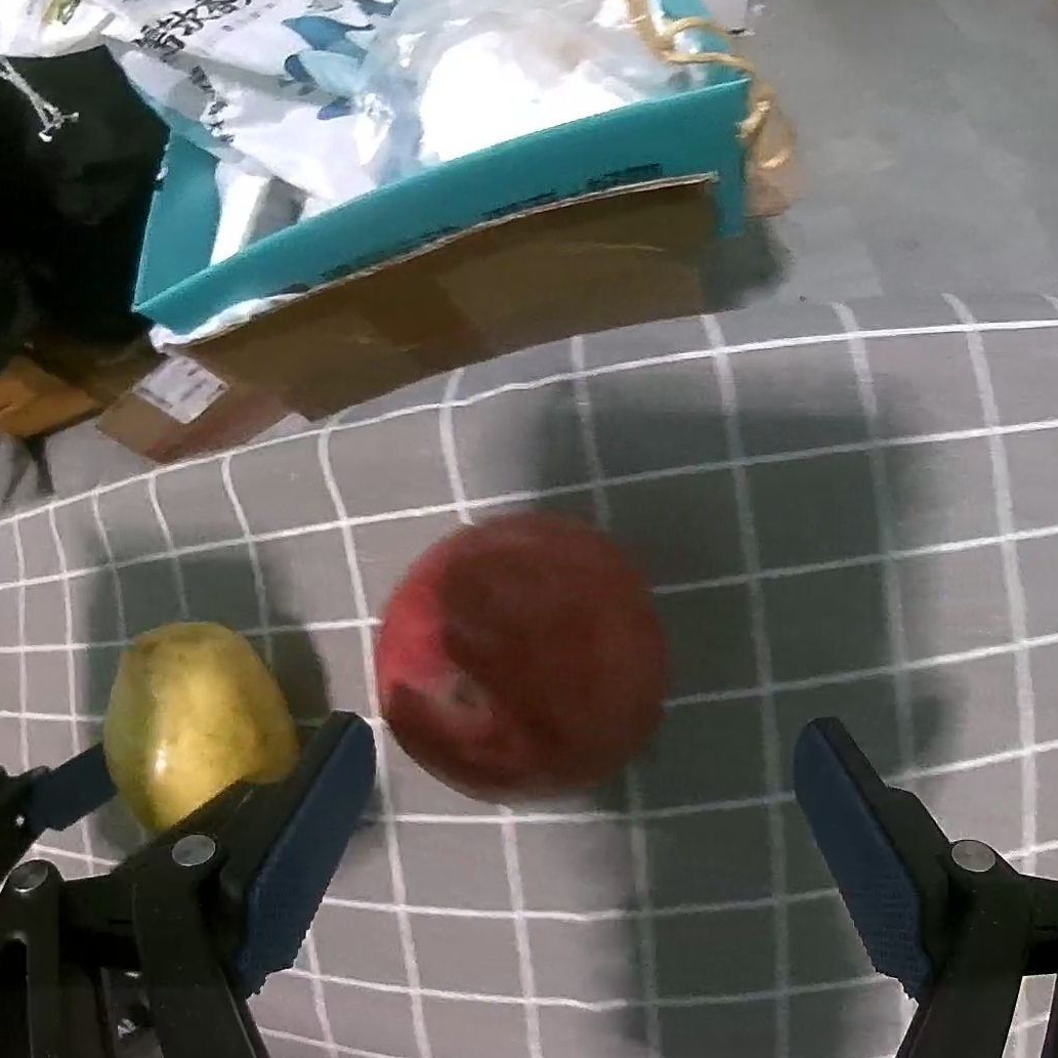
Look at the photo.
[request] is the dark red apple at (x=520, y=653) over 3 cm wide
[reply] Yes.
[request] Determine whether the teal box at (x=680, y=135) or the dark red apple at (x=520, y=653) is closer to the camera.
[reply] The dark red apple is closest.
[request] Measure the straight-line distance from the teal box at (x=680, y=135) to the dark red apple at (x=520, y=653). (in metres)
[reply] 0.261 m
